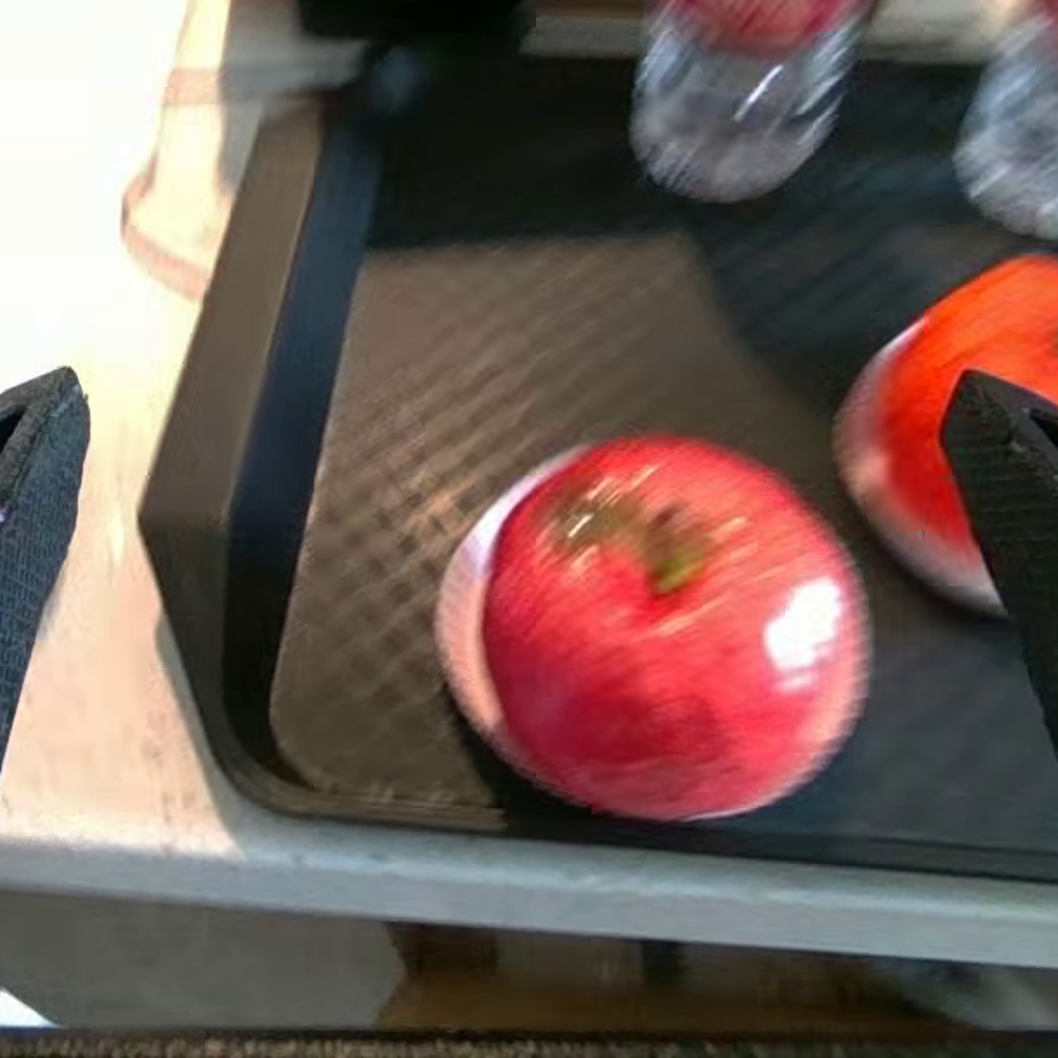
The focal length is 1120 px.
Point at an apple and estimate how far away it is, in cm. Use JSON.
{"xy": [675, 635], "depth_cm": 23.0}
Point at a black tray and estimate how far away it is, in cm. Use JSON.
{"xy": [483, 309], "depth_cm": 37.3}
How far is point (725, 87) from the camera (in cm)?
37.6
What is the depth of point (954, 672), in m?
0.283
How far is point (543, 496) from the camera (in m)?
0.257
